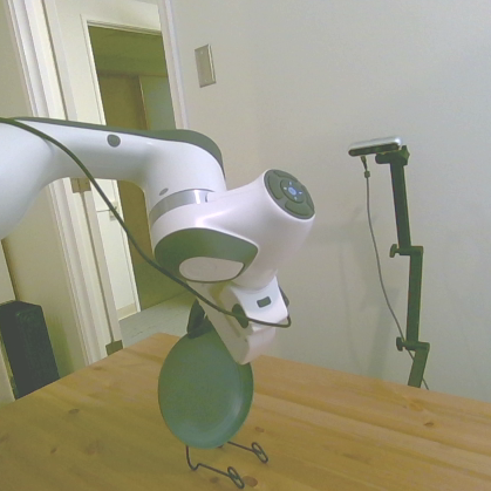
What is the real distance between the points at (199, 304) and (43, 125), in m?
0.336
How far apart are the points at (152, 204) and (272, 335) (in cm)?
23.9
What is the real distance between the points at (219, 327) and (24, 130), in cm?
35.3
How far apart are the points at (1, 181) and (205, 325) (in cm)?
38.2
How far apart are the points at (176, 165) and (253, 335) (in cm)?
23.3
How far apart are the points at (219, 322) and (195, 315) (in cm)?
7.6
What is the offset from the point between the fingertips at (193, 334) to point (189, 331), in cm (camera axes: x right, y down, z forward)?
-0.6, -0.7, -1.5
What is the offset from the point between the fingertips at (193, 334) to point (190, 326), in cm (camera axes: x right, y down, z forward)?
-0.4, -1.6, -2.3
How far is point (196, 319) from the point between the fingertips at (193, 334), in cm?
5.3
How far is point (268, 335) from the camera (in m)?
0.605
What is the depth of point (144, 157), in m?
0.510
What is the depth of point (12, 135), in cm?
40.5
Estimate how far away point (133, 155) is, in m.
0.502
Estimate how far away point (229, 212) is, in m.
0.467
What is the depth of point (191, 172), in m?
0.490
